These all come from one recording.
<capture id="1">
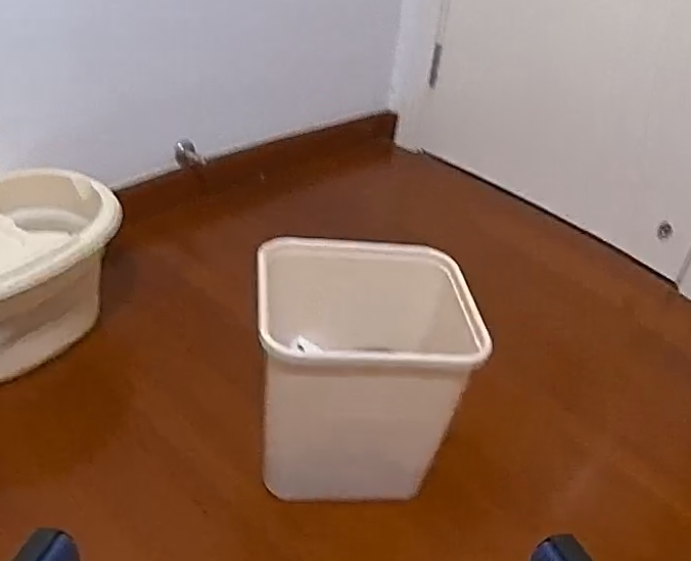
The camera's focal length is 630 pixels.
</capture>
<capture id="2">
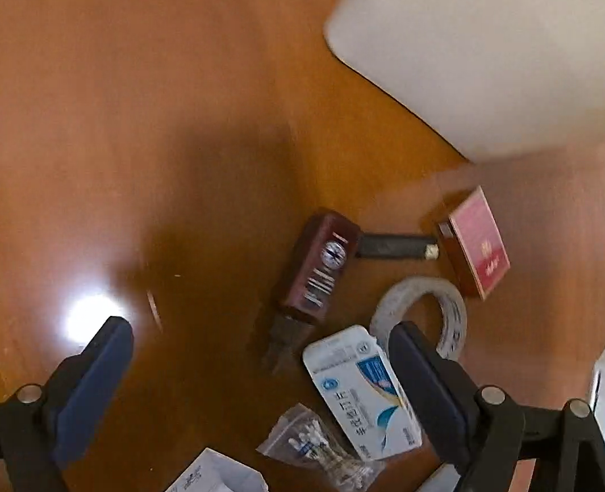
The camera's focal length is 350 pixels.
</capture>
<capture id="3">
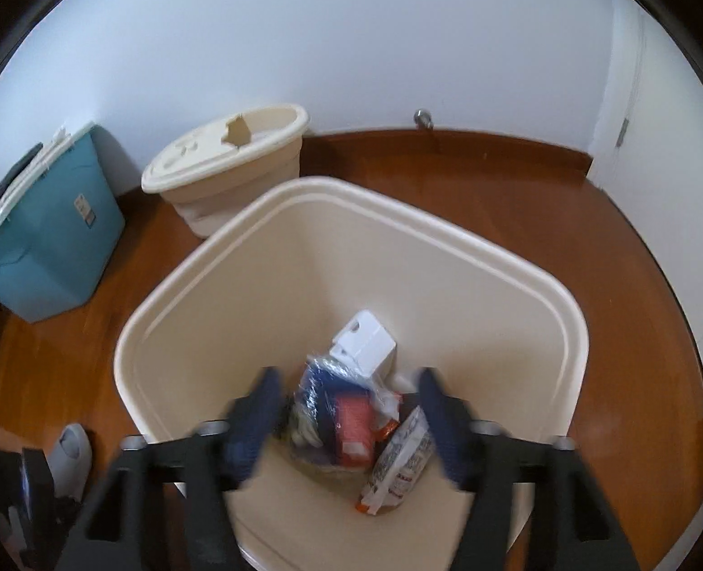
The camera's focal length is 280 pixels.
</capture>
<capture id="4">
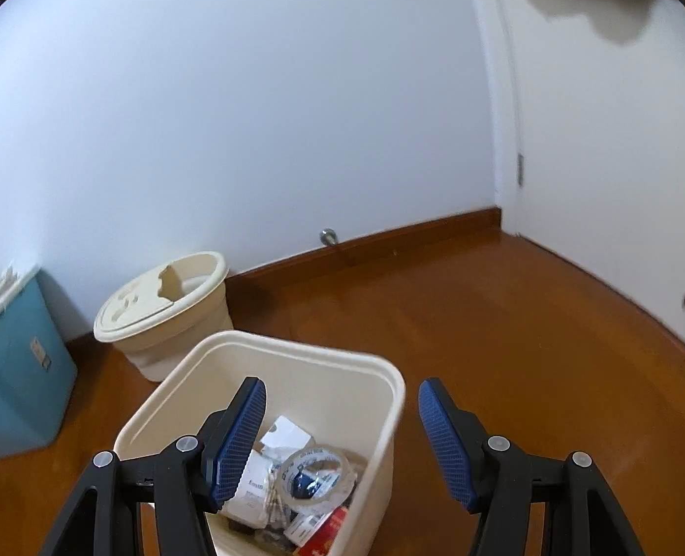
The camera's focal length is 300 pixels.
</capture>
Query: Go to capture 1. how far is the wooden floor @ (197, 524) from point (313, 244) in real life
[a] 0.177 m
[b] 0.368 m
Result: [b]
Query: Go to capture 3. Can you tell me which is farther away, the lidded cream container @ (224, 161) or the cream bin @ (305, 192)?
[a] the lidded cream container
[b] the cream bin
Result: [a]
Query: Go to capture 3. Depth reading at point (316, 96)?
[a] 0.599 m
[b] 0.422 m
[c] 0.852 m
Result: [a]
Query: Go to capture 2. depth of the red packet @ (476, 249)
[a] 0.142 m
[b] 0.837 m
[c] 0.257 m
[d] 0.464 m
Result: [c]
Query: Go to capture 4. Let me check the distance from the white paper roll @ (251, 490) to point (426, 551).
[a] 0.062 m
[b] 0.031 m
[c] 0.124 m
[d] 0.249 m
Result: [d]
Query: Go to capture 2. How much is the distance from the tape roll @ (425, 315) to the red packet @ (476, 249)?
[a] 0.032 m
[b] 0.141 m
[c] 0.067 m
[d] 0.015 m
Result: [c]
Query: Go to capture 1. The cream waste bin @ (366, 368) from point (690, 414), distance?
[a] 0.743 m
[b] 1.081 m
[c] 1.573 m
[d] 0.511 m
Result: [a]
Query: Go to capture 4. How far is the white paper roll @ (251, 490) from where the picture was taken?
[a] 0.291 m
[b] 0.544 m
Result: [a]
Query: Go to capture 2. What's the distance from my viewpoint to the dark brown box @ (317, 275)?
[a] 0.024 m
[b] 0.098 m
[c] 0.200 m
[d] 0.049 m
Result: [c]
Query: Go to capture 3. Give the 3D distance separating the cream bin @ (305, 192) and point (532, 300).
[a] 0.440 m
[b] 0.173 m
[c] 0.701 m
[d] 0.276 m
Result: [b]
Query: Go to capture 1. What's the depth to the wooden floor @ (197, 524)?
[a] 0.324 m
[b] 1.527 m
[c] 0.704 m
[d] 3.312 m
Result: [c]
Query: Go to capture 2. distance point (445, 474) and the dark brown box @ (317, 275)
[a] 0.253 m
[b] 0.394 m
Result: [a]
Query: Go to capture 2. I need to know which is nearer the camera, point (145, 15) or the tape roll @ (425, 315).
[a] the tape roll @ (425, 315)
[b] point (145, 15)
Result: [b]
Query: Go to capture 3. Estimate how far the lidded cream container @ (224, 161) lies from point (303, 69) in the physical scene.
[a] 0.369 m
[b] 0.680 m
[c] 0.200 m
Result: [a]
